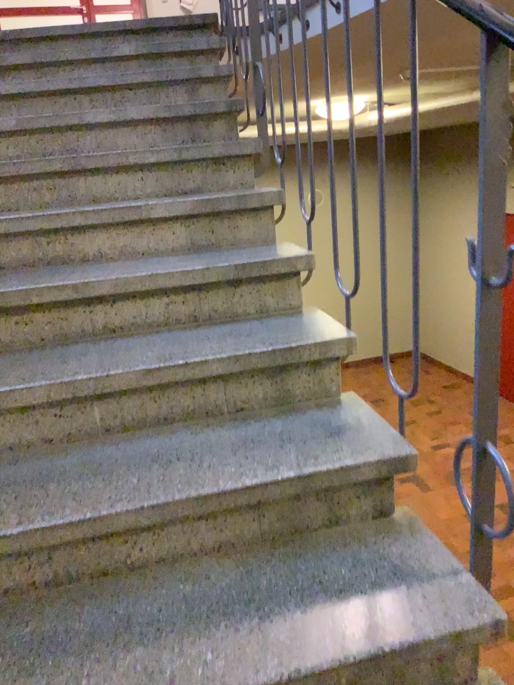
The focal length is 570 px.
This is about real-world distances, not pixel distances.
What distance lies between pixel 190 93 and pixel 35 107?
2.13ft

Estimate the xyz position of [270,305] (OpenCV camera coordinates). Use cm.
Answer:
(4, -9, 167)

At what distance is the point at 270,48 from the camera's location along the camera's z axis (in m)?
1.88

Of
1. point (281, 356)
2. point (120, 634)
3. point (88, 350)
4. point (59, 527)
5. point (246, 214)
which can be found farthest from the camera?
point (246, 214)

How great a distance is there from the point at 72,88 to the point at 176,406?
5.91ft

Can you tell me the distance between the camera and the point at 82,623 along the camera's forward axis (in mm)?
1021

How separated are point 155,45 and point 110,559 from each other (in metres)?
2.41

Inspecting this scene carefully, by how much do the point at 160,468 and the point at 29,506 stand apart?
0.26m

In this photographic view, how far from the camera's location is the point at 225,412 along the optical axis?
141cm

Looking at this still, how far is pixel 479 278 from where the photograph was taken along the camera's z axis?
92 cm

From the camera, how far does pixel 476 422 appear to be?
38.8 inches

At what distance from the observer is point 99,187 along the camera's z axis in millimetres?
2084

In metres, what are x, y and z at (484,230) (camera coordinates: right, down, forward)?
(0.36, -0.16, 0.89)

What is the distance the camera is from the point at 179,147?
215 cm

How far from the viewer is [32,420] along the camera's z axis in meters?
1.31

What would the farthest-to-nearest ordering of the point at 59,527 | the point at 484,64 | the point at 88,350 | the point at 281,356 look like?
1. the point at 88,350
2. the point at 281,356
3. the point at 59,527
4. the point at 484,64

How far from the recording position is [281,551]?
1159mm

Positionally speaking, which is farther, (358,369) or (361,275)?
(358,369)

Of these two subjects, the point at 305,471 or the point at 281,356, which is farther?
the point at 281,356

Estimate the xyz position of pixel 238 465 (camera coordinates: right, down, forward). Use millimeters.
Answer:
(-36, 266, 1163)

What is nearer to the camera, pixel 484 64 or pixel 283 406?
pixel 484 64

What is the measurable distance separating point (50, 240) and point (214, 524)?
1105mm

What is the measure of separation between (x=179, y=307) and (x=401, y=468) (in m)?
0.76
